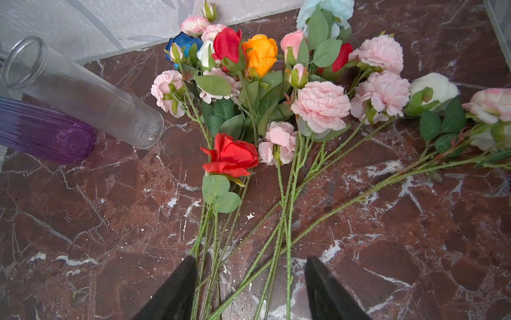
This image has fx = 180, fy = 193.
- Sweeping upward from the bottom border of the picture, would the pink bloom at (322, 104) be reached after the red rose at (235, 157)?
- yes
- If this photo were flipped left-to-right, would the pink bloom at (322, 104) be to the left or right of the red rose at (235, 157)?
- left
- After turning the printed photo 360 degrees, which side of the red rose at (235, 157) is the pink bloom at (322, 104) on, right or left?
- right
